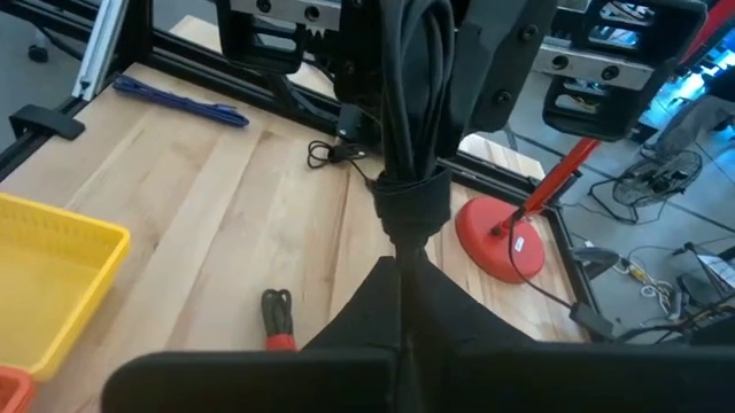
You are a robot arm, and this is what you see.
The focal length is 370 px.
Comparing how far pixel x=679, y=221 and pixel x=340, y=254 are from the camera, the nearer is pixel x=340, y=254.
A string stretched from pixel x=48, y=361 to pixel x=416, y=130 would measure 10.5 inches.
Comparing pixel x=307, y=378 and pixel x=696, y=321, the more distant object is pixel x=696, y=321.
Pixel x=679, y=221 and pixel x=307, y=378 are 160.4 inches apart.
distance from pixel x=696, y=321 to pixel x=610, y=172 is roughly 61.6 inches
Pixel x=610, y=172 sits 128.8 inches from the camera.
